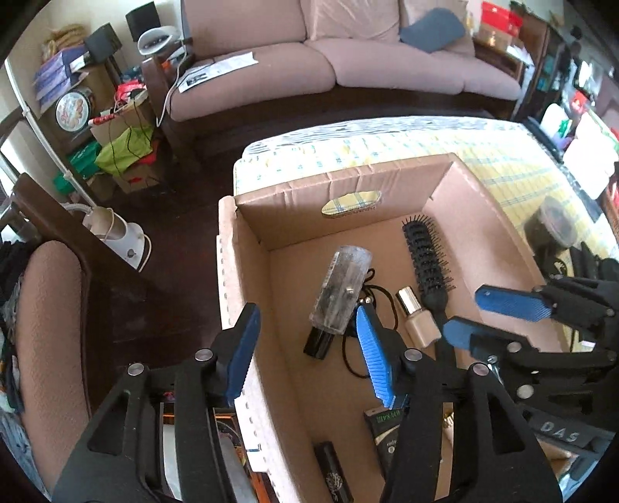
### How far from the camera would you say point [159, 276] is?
721 mm

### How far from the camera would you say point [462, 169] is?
186 mm

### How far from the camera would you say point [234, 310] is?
133 mm

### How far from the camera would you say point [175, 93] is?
595 mm

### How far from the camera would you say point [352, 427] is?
162 mm

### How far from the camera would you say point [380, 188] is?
208 mm

